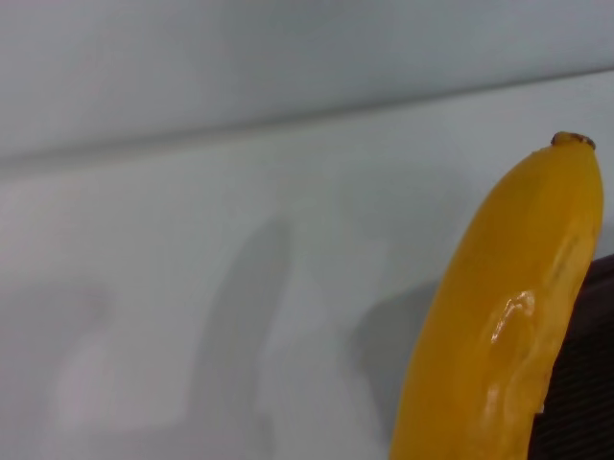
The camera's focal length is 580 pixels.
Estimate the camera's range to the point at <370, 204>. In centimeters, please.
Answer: The point at <370, 204> appears at a camera distance of 42.9 centimeters.
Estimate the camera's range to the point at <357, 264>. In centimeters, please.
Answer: The point at <357, 264> appears at a camera distance of 39.9 centimeters.
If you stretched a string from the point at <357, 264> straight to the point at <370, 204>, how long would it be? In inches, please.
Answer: The real-world distance between the point at <357, 264> and the point at <370, 204> is approximately 2.1 inches.
